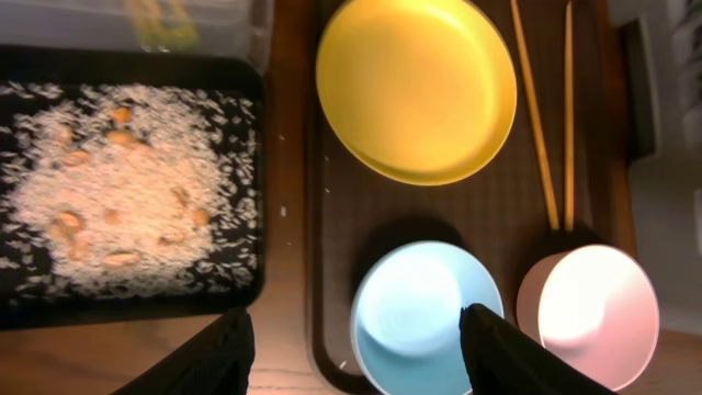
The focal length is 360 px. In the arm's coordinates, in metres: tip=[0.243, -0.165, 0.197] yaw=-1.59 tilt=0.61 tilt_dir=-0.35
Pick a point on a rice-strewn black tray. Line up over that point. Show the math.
Rice-strewn black tray: pixel (40, 70)
Going straight down, the gripper lands at: (296, 266)
Gap right in the image ≈ -0.190 m
Gap up in the image ≈ 0.140 m
Image right, in the arm's axes = (cos(yaw), sin(yaw)) = (cos(-1.59), sin(-1.59)) = (-0.019, -1.000)
Image up, in the arm's axes = (-sin(yaw), cos(yaw)) = (1.000, -0.019)
Move = gap right × image right + gap up × image up = -0.190 × (-0.019, -1.000) + 0.140 × (1.000, -0.019) = (0.144, 0.187) m
Target = tip + move = (0.243, -0.165) + (0.144, 0.187) = (0.387, 0.022) m
Distance to move = √(0.144² + 0.187²) = 0.236 m
Lined up to begin with (within 0.02 m)? 0.236 ≥ 0.02, so no
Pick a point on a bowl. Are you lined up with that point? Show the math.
Bowl: pixel (586, 297)
Going straight down, the gripper lands at: (296, 266)
Gap right in the image ≈ 0.270 m
Gap up in the image ≈ -0.029 m
Image right, in the arm's axes = (cos(yaw), sin(yaw)) = (cos(-1.59), sin(-1.59)) = (-0.019, -1.000)
Image up, in the arm's axes = (-sin(yaw), cos(yaw)) = (1.000, -0.019)
Move = gap right × image right + gap up × image up = 0.270 × (-0.019, -1.000) + (-0.029) × (1.000, -0.019) = (-0.034, -0.269) m
Target = tip + move = (0.243, -0.165) + (-0.034, -0.269) = (0.209, -0.434) m
Distance to move = √((-0.034)² + (-0.269)²) = 0.271 m
Lined up (within 0.02 m)? 0.271 ≥ 0.02, so no
